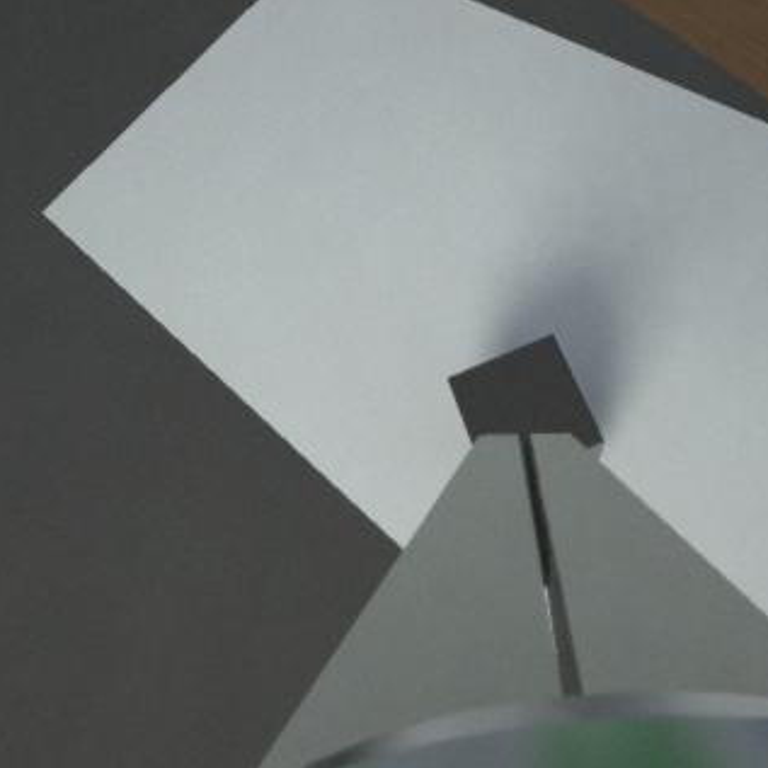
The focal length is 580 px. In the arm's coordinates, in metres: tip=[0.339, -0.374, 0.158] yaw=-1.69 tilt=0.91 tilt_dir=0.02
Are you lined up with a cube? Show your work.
Cube: pixel (524, 396)
Where the gripper would land if lowered vertically: (550, 495)
Error right in the picture ≈ -0.004 m
Error up in the picture ≈ 0.026 m
Picture right, in the arm's axes = (cos(yaw), sin(yaw)) = (cos(-1.69), sin(-1.69)) = (-0.119, -0.993)
Picture up, in the arm's axes = (-sin(yaw), cos(yaw)) = (0.993, -0.119)
Move = error right × picture right + error up × picture up = -0.004 × (-0.119, -0.993) + 0.026 × (0.993, -0.119) = (0.026, 0.001) m
Target = tip + move = (0.339, -0.374) + (0.026, 0.001) = (0.365, -0.373) m
Distance to move = √(0.026² + 0.001²) = 0.026 m
Lined up (within 0.02 m)? 0.026 ≥ 0.02, so no
